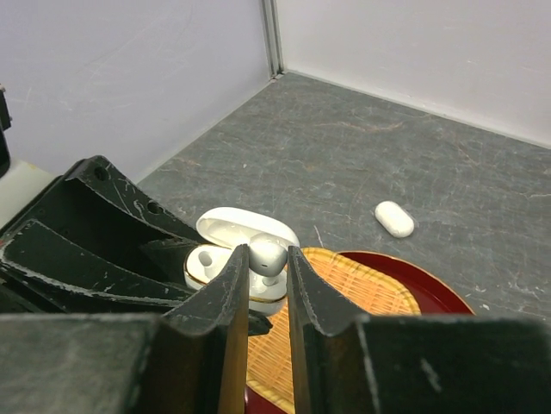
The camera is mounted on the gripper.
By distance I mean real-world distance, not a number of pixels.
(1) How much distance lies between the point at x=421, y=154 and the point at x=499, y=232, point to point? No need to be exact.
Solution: The 3D distance between the point at x=421, y=154 and the point at x=499, y=232 comes to 19 cm.
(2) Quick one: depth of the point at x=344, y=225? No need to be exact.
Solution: The point at x=344, y=225 sits 54 cm from the camera.
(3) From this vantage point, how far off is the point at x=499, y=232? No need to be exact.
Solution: The camera's distance to the point at x=499, y=232 comes out to 49 cm.
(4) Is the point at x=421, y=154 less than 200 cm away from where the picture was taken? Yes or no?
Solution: yes
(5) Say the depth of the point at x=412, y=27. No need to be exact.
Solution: The photo places the point at x=412, y=27 at a depth of 64 cm.
